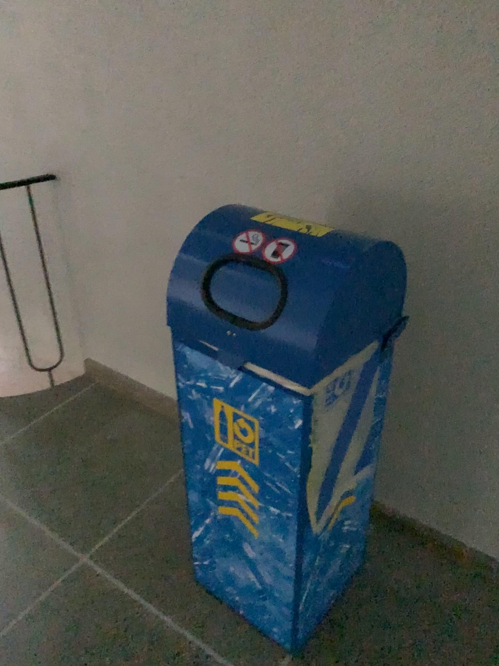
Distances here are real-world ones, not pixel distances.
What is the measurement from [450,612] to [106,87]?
1.89 meters

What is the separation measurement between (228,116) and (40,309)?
1.56m

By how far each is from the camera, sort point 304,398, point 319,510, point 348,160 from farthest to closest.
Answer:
1. point 348,160
2. point 319,510
3. point 304,398

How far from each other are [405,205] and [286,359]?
1.90 feet

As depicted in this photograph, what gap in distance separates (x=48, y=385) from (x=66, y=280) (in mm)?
620

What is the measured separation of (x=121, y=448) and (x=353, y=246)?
4.76ft

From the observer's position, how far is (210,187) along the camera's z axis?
5.55 ft

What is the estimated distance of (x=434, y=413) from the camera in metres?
1.56

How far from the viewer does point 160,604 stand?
1.60 m

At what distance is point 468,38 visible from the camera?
1111 mm

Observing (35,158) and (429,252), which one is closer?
(429,252)

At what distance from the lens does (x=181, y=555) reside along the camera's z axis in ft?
5.72

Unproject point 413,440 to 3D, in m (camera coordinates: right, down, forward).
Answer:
(0.49, 0.32, 1.64)

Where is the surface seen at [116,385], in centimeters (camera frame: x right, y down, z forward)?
(-59, 23, 247)

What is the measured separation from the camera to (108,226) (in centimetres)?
207

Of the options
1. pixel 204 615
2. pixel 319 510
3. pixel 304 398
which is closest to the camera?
pixel 304 398

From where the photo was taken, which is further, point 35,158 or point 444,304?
point 35,158

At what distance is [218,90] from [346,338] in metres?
0.86

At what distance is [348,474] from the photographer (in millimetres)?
1370

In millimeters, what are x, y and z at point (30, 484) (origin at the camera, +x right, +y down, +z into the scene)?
(-783, 541, 1985)

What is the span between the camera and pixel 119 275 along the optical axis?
2.16 metres

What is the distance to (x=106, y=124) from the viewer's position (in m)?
1.84
